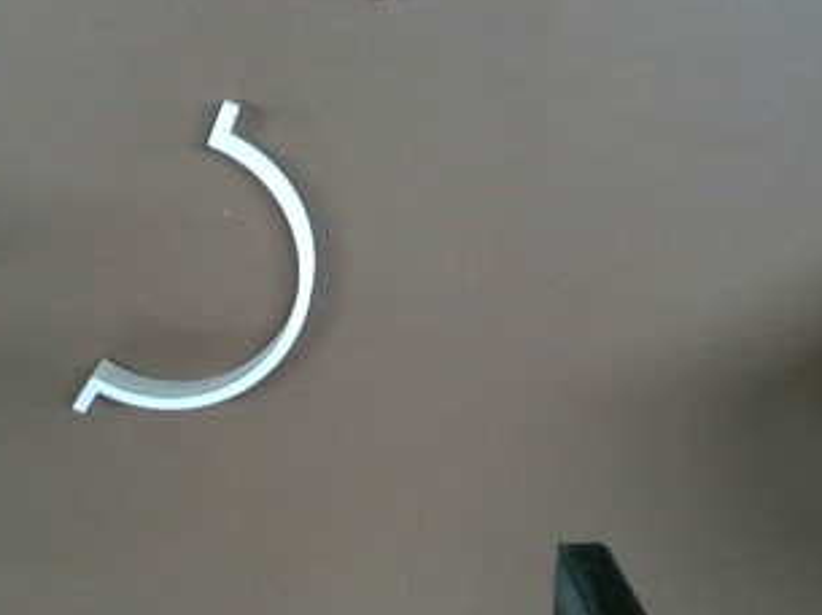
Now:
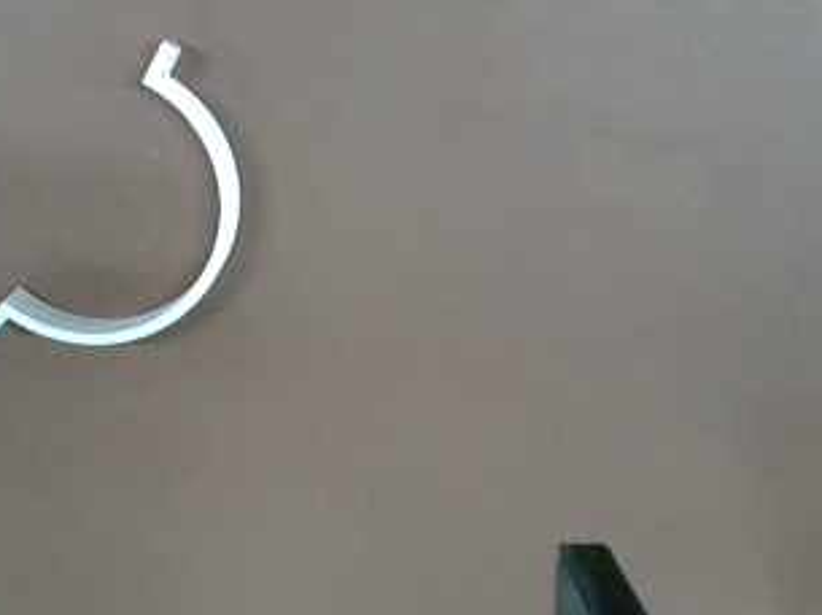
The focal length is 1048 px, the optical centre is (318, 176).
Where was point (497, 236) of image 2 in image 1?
[572, 253]
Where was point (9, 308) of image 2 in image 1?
[98, 382]
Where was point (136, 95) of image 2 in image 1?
[201, 157]
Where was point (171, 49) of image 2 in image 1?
[231, 108]
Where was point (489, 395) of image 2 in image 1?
[581, 410]
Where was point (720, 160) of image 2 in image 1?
[784, 153]
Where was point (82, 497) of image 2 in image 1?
[188, 559]
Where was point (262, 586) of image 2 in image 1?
out of view
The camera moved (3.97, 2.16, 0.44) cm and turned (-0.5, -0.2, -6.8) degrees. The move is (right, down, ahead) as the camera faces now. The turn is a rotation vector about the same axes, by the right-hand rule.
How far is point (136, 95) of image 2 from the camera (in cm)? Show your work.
In image 1: (201, 157)
Lens distortion: small
Corrected for the turn = (201, 157) rotated by (0.5, 0.2, 6.8) degrees = (208, 134)
Shift in x = 208 - 136 = 72 px
Pixels from centre = 208 - 318 = -110 px
Depth = (focal length * move right - pixels from centre * move ahead) / shift = (1048 * 3.97 - (-110) * 0.44) / 72 = (4160.56 - (-48.4)) / 72 = 4208.96 / 72 = 58.5 cm
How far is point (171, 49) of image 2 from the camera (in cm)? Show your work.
In image 1: (231, 108)
Lens distortion: small
Corrected for the turn = (231, 108) rotated by (0.5, 0.2, 6.8) degrees = (244, 89)
Shift in x = 244 - 171 = 73 px
Pixels from centre = 244 - 318 = -74 px
Depth = (focal length * move right - pixels from centre * move ahead) / shift = (1048 * 3.97 - (-74) * 0.44) / 73 = (4160.56 - (-32.56)) / 73 = 4193.12 / 73 = 57.4 cm
